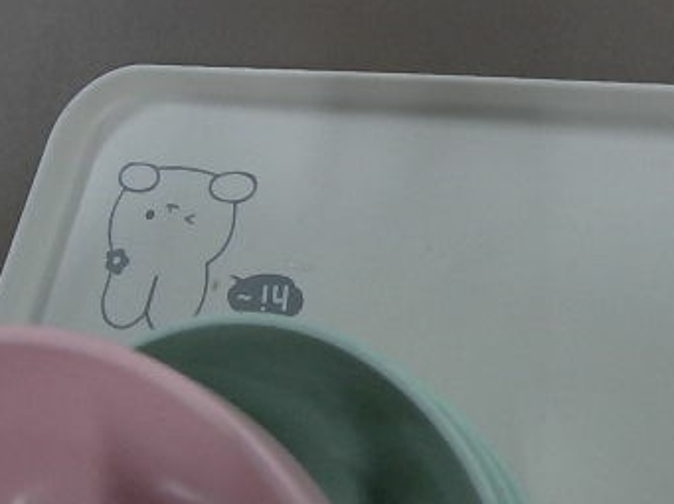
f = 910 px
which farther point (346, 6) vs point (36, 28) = Point (36, 28)
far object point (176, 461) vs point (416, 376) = Point (416, 376)
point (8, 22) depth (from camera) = 40 cm
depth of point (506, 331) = 28 cm
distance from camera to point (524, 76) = 30 cm
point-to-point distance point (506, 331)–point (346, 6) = 14 cm
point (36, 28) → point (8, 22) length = 2 cm
